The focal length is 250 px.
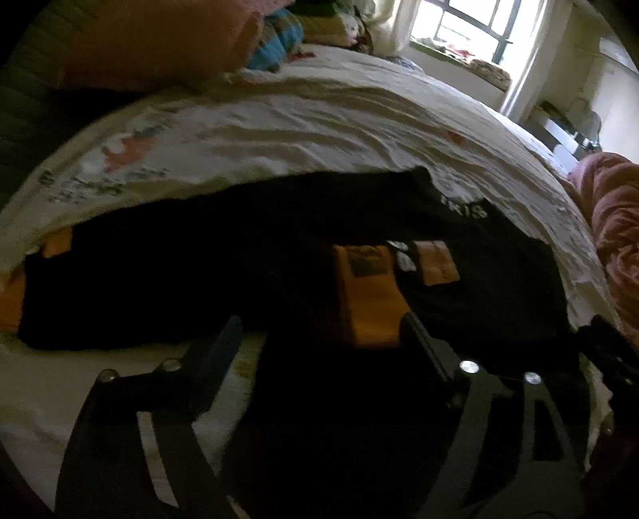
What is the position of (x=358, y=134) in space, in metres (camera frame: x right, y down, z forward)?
(0.062, -0.184, 0.344)

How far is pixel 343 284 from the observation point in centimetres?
17.9

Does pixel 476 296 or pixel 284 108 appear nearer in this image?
pixel 476 296

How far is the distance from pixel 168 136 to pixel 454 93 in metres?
1.39

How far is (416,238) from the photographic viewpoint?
227mm

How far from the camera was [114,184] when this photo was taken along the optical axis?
0.680ft

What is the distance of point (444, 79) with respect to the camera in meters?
1.87

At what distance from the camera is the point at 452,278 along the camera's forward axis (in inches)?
8.21

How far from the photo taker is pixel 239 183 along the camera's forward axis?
0.23 metres

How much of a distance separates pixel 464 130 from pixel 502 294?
55.8 centimetres

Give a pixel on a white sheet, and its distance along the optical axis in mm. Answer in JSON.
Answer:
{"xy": [279, 131], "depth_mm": 304}

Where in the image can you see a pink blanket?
[614,223]

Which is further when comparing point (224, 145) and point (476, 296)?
point (224, 145)

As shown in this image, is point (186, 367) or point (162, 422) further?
point (186, 367)

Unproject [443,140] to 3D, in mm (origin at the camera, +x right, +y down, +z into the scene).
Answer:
(251, -228, 410)

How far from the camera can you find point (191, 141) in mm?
269

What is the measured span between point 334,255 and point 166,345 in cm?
14.3

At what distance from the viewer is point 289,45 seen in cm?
48.0

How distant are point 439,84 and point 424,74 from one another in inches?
6.69
